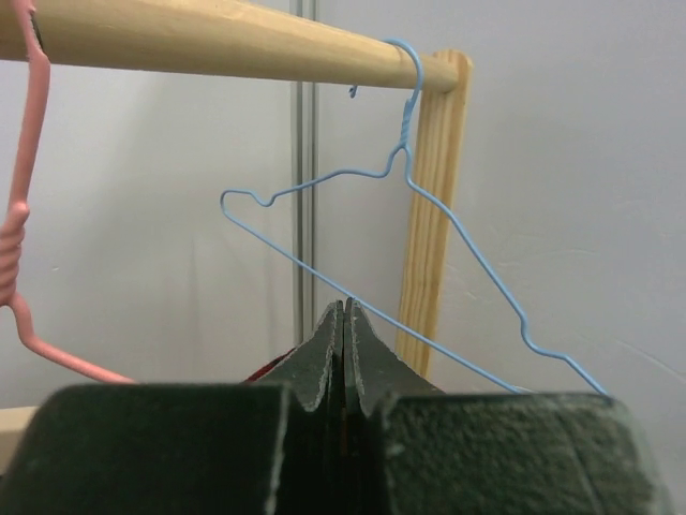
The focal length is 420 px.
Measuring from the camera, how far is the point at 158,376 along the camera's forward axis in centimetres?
47.9

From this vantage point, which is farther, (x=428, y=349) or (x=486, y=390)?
(x=486, y=390)

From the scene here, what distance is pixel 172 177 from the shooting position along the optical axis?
45.1 centimetres

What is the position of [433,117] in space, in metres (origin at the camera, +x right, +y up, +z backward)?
(0.089, 0.150, -0.443)

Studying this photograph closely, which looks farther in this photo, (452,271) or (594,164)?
(452,271)

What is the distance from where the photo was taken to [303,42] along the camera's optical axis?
7.58 inches

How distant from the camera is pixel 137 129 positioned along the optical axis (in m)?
0.403

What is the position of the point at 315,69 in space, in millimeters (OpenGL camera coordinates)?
(-17, 97, -213)

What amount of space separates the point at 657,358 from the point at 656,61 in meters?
0.331

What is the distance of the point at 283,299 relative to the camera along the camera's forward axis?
2.260ft

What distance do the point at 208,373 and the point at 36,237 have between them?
283 millimetres

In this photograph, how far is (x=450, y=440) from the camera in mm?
32

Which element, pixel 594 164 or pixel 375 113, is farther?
pixel 375 113

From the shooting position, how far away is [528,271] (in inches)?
21.00

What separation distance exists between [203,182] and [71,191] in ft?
0.500

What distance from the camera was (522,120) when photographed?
49.3cm

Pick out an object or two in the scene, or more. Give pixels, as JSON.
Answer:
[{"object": "thin blue wire hanger", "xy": [429, 247]}]

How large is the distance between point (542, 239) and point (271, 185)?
1.215 ft
